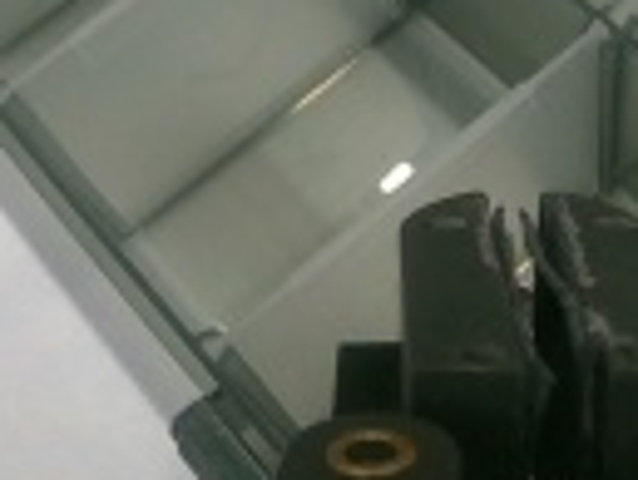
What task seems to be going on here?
Perhaps picking from or placing into a divided container.

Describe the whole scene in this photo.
A dark gripper with two worn-looking jaws is in the lower right, above a clear or pale container split into sections by thin dividers. The section near the middle looks empty apart from a bright white spot that may be a reflection. A plain white surface is visible at the lower left.

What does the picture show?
It shows a close, slightly blurry view of a dark gripper over a pale container with dividers.

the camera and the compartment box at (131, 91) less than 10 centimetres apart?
Nope.

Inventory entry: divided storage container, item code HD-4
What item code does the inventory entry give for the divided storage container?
The item code is HD-4.

